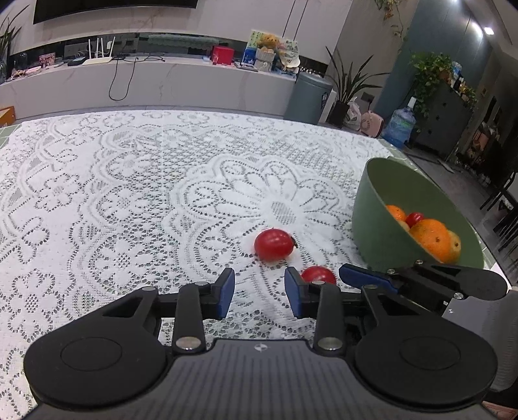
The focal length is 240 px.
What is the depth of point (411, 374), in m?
0.04
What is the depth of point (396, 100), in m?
2.19
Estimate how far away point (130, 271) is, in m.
0.18
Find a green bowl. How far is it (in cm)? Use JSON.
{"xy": [384, 244], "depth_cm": 20.6}
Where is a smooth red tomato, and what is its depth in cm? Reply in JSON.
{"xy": [274, 244], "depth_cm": 21.3}
